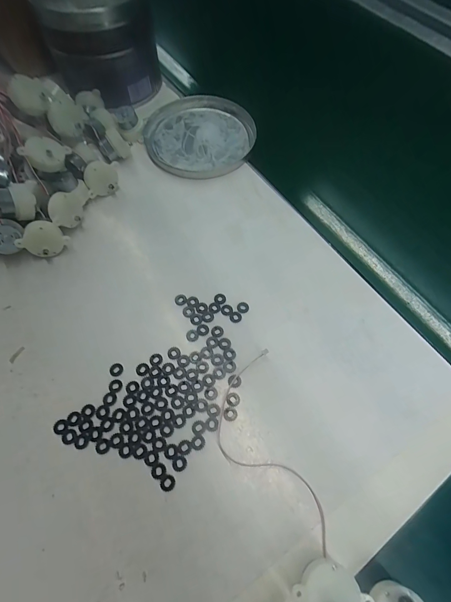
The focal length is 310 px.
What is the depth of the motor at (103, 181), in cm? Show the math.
Endpoints: (101, 160), (101, 197)
True span ≈ 3.8 cm
Span in the image = 197 - 160 = 37 px
Distance from the camera = focal length · true span / span in the image = 310 · 3.8 / 37 = 31.8 cm
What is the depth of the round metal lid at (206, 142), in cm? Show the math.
Endpoints: (143, 137), (256, 137)
True span ≈ 13.9 cm
Span in the image = 256 - 143 = 113 px
Distance from the camera = focal length · true span / span in the image = 310 · 13.9 / 113 = 38.1 cm
